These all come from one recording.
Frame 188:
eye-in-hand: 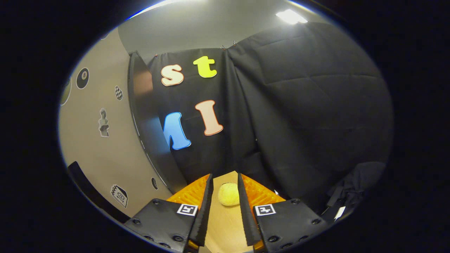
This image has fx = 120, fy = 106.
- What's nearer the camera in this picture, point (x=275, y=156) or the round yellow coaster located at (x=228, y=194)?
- the round yellow coaster located at (x=228, y=194)
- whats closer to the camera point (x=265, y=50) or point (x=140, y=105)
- point (x=140, y=105)
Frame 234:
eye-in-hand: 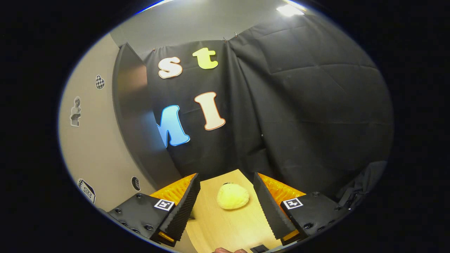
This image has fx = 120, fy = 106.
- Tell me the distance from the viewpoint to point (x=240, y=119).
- 34.8 in
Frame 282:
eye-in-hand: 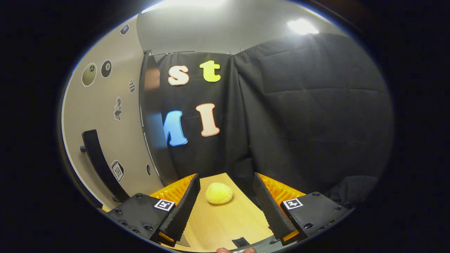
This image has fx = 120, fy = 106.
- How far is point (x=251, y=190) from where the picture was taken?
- 37.3 in
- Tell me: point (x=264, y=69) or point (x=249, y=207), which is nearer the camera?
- point (x=249, y=207)
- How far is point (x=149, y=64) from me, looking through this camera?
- 12.6 in
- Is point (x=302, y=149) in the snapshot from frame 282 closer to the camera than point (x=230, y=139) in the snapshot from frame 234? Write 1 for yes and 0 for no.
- 1
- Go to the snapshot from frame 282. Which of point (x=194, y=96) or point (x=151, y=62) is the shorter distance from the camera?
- point (x=151, y=62)
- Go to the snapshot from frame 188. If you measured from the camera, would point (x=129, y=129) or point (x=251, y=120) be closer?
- point (x=129, y=129)
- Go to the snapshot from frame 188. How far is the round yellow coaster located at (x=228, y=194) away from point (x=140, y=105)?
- 24.8 in
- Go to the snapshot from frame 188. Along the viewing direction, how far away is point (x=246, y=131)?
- 37.8 in
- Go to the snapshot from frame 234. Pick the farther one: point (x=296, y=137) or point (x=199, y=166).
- point (x=199, y=166)
